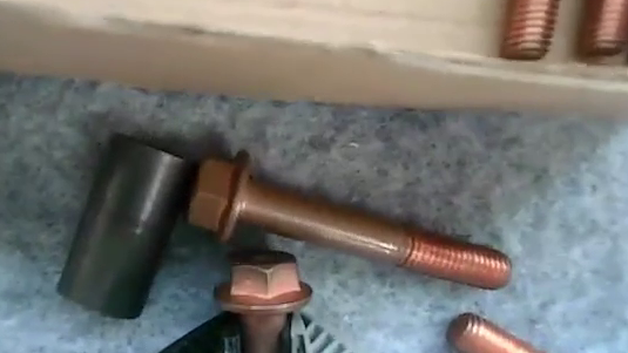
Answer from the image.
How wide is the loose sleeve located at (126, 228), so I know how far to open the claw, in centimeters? 1.6 centimeters
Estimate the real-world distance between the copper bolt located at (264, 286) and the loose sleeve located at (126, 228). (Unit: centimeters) 2.8 centimeters
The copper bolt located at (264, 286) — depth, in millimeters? 100 millimeters
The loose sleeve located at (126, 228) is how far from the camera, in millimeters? 100 millimeters
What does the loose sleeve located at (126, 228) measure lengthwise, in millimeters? 33 millimeters
